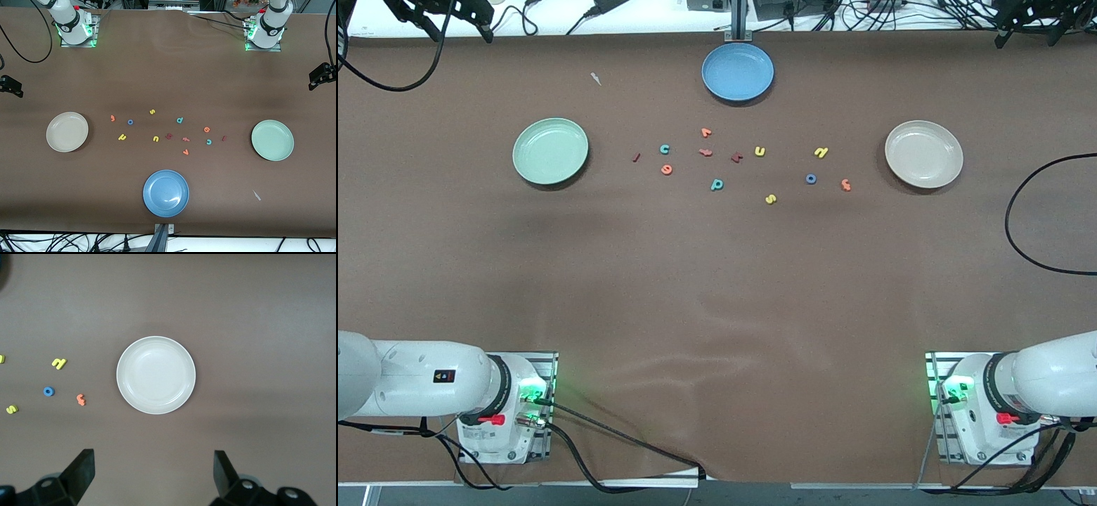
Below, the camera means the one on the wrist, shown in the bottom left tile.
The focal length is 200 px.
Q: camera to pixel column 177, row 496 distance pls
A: 59.3 cm.
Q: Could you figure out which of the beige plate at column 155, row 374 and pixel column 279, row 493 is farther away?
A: The beige plate at column 155, row 374.
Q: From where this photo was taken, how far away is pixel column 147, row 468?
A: 58.0 cm.
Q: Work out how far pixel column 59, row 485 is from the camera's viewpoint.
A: 10.7 cm.
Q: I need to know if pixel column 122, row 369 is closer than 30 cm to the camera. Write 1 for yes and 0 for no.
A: 0
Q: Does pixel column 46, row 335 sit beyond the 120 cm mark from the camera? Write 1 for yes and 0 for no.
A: 0
